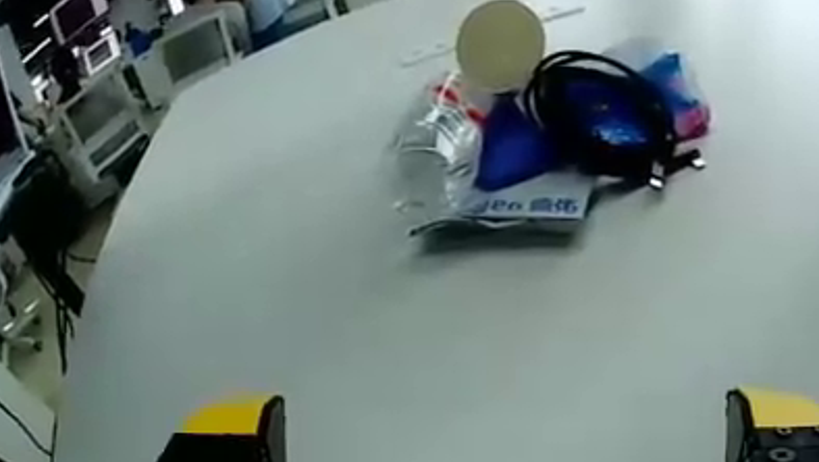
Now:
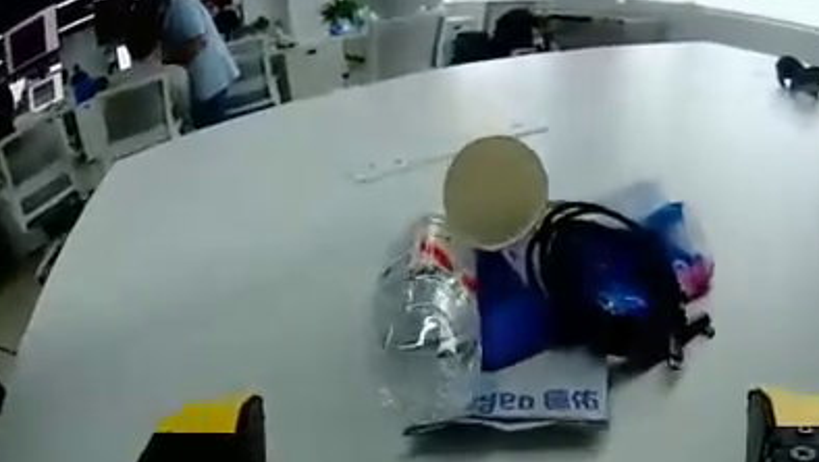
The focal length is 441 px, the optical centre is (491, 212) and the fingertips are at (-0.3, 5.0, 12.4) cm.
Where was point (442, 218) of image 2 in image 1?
[459, 72]
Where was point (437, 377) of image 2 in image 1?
[439, 186]
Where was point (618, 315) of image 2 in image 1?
[610, 145]
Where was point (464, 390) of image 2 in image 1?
[463, 199]
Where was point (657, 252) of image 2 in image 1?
[655, 97]
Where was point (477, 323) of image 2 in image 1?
[478, 147]
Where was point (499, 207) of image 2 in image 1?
[502, 56]
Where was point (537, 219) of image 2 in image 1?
[534, 65]
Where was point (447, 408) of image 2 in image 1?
[447, 212]
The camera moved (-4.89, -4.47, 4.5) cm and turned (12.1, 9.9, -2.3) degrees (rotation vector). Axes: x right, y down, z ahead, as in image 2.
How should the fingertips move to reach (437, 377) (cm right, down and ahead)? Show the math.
Same point in image 1: (439, 186)
Lens distortion: too large to triangulate
Estimated depth ≈ 20.6 cm
Right of the camera ≈ -2.7 cm
Down from the camera ≈ 8.1 cm
From the fingertips = (right, down, depth) − fingertips = (-2.7, 8.1, 20.6) − (-0.3, 5.0, 12.4) = (-2.4, 3.1, 8.2) cm
Would the fingertips close on that exact spot? no
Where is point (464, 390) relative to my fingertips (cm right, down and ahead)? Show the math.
Same point in image 1: (463, 199)
Lens distortion: too large to triangulate
Estimated depth ≈ 21.0 cm
Right of the camera ≈ -1.4 cm
Down from the camera ≈ 8.9 cm
From the fingertips = (right, down, depth) − fingertips = (-1.4, 8.9, 21.0) − (-0.3, 5.0, 12.4) = (-1.1, 3.9, 8.6) cm
Would the fingertips close on that exact spot? no
